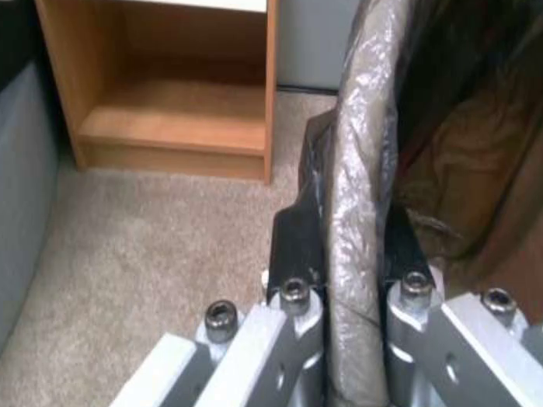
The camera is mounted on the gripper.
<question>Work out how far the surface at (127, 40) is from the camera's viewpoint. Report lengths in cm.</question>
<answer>97.1 cm or so.</answer>
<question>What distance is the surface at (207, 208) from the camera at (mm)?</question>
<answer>Its depth is about 764 mm.</answer>
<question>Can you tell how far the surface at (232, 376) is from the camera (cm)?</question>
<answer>7.8 cm from the camera.</answer>
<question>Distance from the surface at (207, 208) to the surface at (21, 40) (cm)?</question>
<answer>About 37.7 cm, straight-line.</answer>
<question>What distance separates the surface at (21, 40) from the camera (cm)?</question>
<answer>I'd estimate 64.5 cm.</answer>
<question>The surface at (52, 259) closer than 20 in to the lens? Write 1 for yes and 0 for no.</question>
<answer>0</answer>
